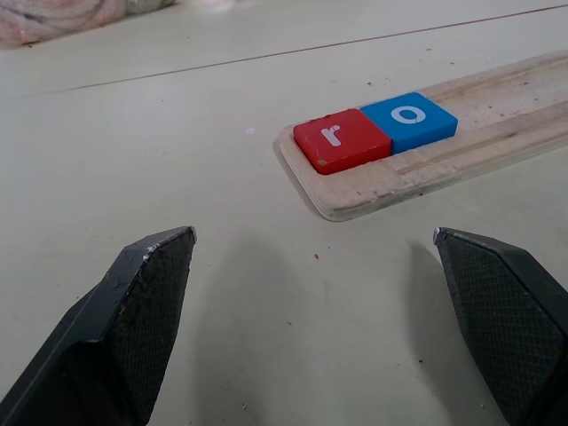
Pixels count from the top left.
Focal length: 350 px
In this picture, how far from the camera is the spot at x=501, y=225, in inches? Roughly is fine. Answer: About 5 in.
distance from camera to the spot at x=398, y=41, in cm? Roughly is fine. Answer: About 23 cm.
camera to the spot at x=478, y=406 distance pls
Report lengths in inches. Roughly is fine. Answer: About 3 in.
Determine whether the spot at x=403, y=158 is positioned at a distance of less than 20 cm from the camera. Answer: Yes.
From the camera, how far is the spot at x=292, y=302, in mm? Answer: About 105 mm.
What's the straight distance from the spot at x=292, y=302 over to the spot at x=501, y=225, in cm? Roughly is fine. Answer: About 7 cm.
